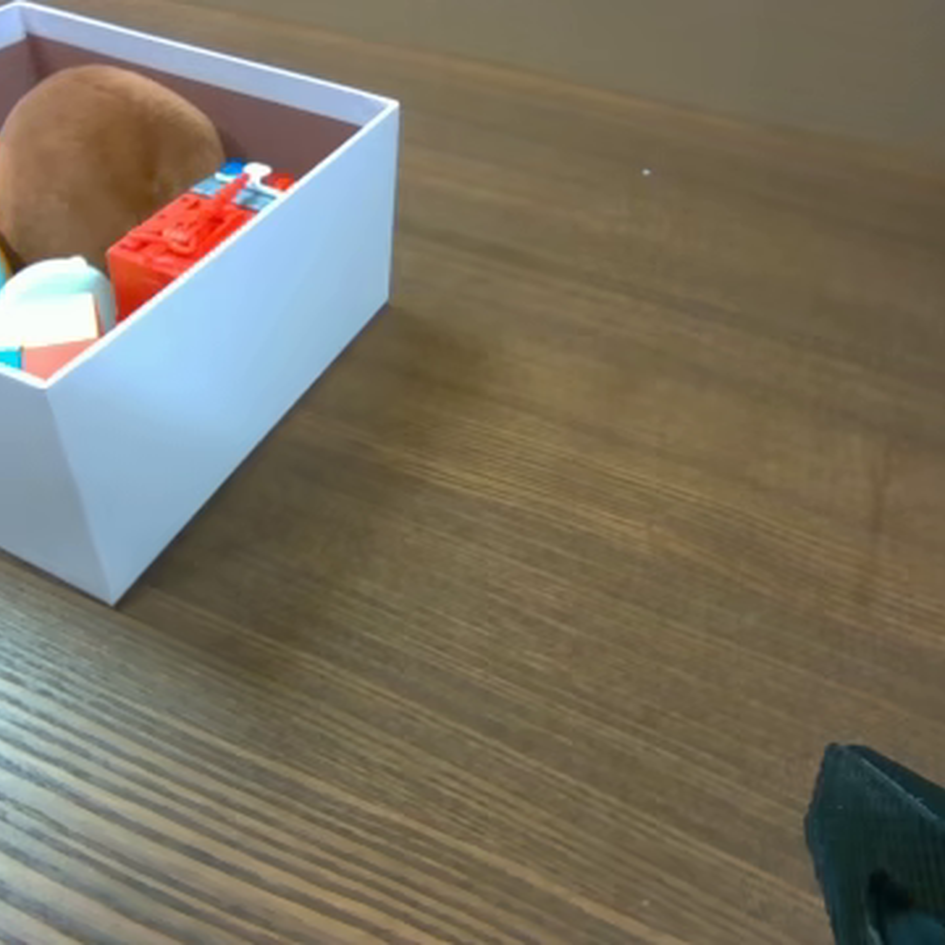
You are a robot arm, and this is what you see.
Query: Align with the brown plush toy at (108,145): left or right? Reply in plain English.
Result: For alignment with the brown plush toy at (108,145), the direction of travel is left.
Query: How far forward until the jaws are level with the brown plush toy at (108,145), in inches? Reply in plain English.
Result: Measured along the approach axis, the fingertips are short of the brown plush toy at (108,145) by 10.5 in.
